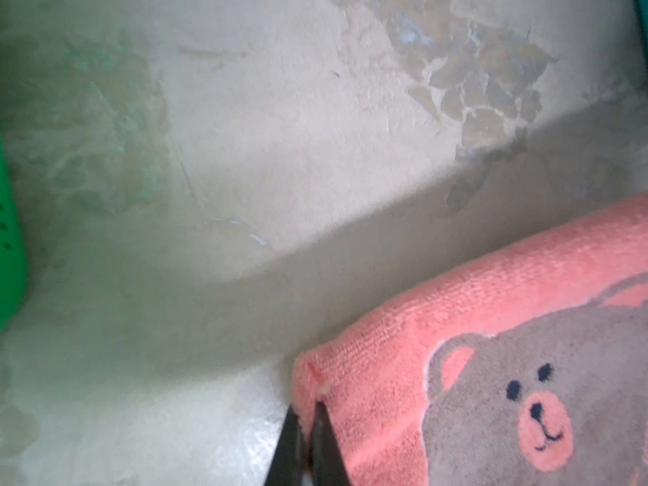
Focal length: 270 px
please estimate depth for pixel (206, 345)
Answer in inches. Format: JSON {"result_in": 5.1}
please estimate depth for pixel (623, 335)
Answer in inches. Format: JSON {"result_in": 6.5}
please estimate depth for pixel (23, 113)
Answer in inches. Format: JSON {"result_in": 4.4}
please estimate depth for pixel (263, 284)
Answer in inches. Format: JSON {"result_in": 5.3}
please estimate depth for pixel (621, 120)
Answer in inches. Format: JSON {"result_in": 7.4}
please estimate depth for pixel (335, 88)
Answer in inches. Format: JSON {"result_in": 5.7}
